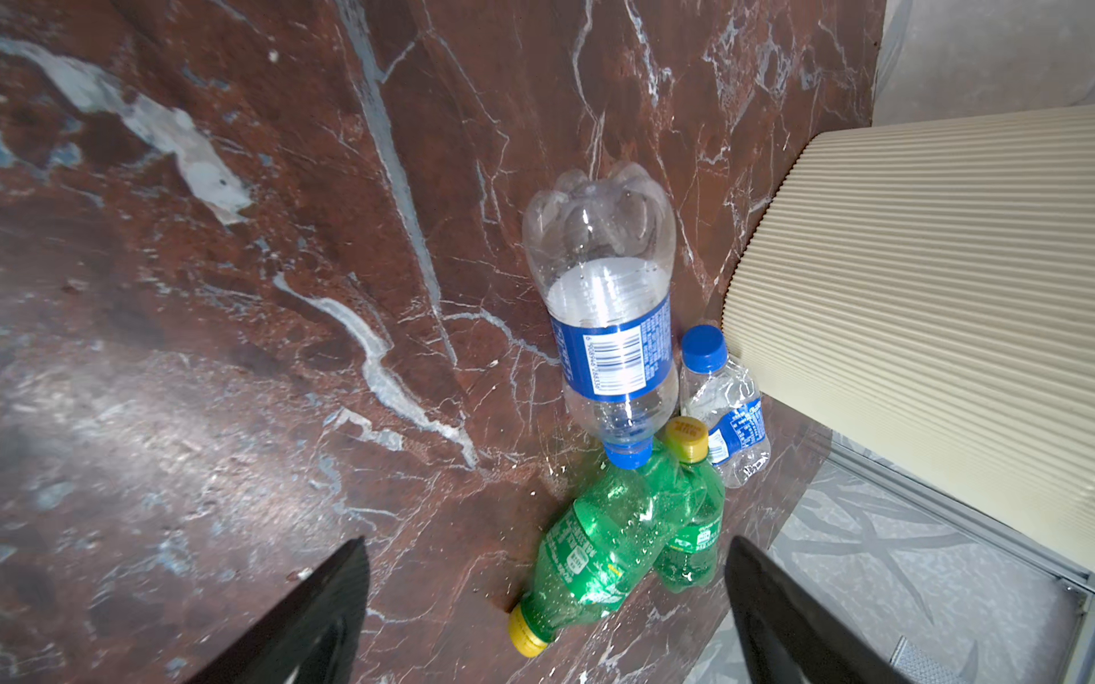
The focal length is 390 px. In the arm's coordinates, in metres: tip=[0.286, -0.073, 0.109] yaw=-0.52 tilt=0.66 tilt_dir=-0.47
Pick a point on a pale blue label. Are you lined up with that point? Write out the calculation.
Pale blue label: at (617, 359)
Where the gripper would land if lowered straight down: (397, 383)
Error right in the picture ≈ 0.078 m
Error up in the picture ≈ 0.008 m
Picture right, in the arm's axes = (cos(yaw), sin(yaw)) = (cos(-0.52), sin(-0.52)) = (0.868, -0.497)
Picture up, in the arm's axes = (-sin(yaw), cos(yaw)) = (0.497, 0.868)
Move = error right × picture right + error up × picture up = 0.078 × (0.868, -0.497) + 0.008 × (0.497, 0.868) = (0.072, -0.032) m
New position = tip + move = (0.286, -0.073) + (0.072, -0.032) = (0.358, -0.105) m
Length of the move = √(0.072² + (-0.032)²) = 0.079 m
Lined up (within 0.02 m)? 0.079 ≥ 0.02, so no
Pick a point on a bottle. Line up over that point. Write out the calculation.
Bottle: at (720, 397)
Where the gripper would land if lowered straight down: (397, 383)
Error right in the picture ≈ 0.228 m
Error up in the picture ≈ -0.078 m
Picture right, in the arm's axes = (cos(yaw), sin(yaw)) = (cos(-0.52), sin(-0.52)) = (0.868, -0.497)
Picture up, in the arm's axes = (-sin(yaw), cos(yaw)) = (0.497, 0.868)
Move = error right × picture right + error up × picture up = 0.228 × (0.868, -0.497) + (-0.078) × (0.497, 0.868) = (0.159, -0.181) m
New position = tip + move = (0.286, -0.073) + (0.159, -0.181) = (0.445, -0.254) m
Length of the move = √(0.159² + (-0.181)²) = 0.241 m
Lined up already (within 0.02 m)? 0.241 ≥ 0.02, so no
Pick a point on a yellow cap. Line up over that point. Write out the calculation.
Yellow cap: at (530, 644)
Where the gripper would land if lowered straight down: (397, 383)
Error right in the picture ≈ 0.048 m
Error up in the picture ≈ -0.192 m
Picture right, in the arm's axes = (cos(yaw), sin(yaw)) = (cos(-0.52), sin(-0.52)) = (0.868, -0.497)
Picture up, in the arm's axes = (-sin(yaw), cos(yaw)) = (0.497, 0.868)
Move = error right × picture right + error up × picture up = 0.048 × (0.868, -0.497) + (-0.192) × (0.497, 0.868) = (-0.054, -0.191) m
New position = tip + move = (0.286, -0.073) + (-0.054, -0.191) = (0.232, -0.264) m
Length of the move = √((-0.054)² + (-0.191)²) = 0.198 m
Lined up already (within 0.02 m)? 0.198 ≥ 0.02, so no
